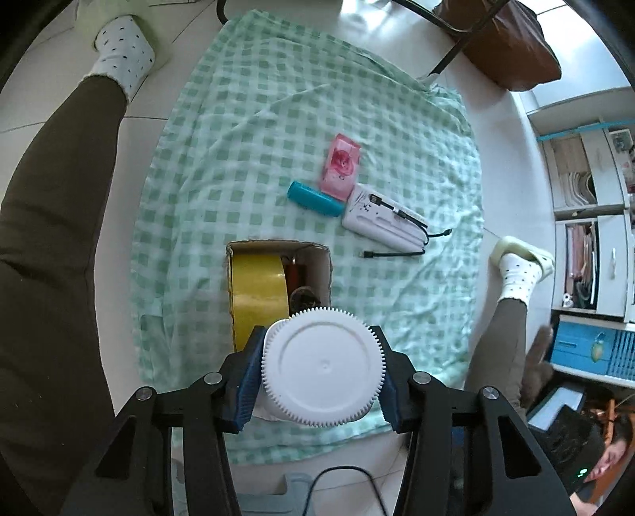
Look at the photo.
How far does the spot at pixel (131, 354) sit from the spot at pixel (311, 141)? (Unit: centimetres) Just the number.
37.6
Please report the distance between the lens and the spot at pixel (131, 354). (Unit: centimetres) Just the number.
23.5
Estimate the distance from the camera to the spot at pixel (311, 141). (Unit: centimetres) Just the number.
30.5
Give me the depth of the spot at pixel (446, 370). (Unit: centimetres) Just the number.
40.6
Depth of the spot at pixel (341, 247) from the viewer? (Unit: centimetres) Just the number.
32.4
